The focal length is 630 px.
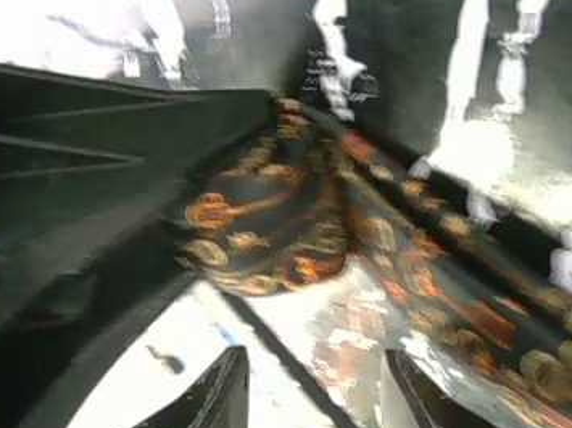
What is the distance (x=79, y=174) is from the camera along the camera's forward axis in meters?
0.158

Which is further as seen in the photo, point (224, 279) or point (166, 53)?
point (166, 53)

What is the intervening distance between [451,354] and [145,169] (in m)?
0.093

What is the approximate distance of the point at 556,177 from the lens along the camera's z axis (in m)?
0.102

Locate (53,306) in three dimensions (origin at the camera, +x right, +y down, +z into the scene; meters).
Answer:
(-0.059, 0.024, 0.162)

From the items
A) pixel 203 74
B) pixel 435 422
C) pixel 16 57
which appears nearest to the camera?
pixel 435 422

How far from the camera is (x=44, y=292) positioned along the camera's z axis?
0.476ft

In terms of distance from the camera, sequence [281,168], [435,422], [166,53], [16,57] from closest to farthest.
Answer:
1. [435,422]
2. [281,168]
3. [166,53]
4. [16,57]

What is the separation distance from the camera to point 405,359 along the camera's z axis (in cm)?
12.8

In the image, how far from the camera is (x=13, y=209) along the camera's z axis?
155 millimetres

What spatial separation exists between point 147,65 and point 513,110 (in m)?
0.191

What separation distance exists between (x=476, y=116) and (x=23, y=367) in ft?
0.400

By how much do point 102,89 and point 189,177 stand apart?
0.036 meters

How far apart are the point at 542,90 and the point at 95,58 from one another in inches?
11.08

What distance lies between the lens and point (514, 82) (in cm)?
9.9

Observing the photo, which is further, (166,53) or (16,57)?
(16,57)

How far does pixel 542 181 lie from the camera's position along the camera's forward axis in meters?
0.105

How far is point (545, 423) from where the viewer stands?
0.468 feet

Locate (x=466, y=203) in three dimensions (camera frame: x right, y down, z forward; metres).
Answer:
(0.037, -0.002, 0.127)

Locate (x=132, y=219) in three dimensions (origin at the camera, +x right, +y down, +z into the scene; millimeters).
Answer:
(-36, 2, 151)

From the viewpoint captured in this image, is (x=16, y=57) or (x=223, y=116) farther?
(x=16, y=57)

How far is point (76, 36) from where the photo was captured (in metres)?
0.346

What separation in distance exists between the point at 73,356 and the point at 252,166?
6.6cm
